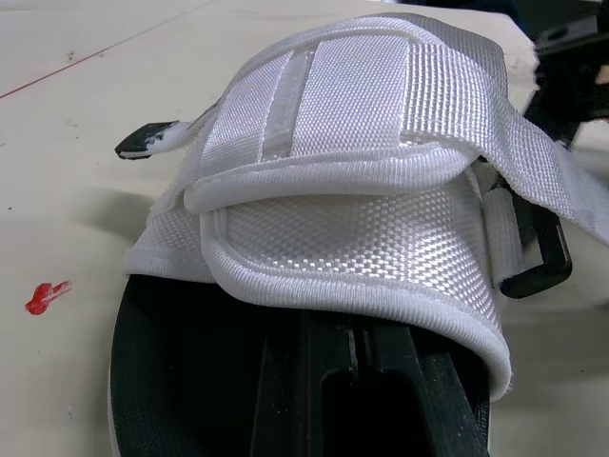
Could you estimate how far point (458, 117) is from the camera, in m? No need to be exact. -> 0.07m
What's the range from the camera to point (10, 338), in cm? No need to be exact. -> 10cm
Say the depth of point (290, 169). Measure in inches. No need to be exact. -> 3in
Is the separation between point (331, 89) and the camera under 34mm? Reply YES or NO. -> NO
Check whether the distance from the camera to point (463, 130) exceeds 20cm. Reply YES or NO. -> NO
